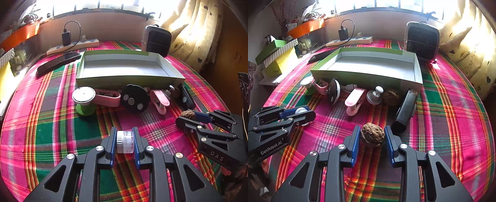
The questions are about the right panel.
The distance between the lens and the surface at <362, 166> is 3.9 in.
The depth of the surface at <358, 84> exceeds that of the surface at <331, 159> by 4.7 in.
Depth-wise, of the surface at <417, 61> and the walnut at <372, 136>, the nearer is the walnut at <372, 136>.
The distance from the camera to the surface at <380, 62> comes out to 9.8 in.
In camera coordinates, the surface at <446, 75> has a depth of 8.7 in.
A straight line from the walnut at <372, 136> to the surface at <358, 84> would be 4.4 in long.
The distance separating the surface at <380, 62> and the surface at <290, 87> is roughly 11.4 in.
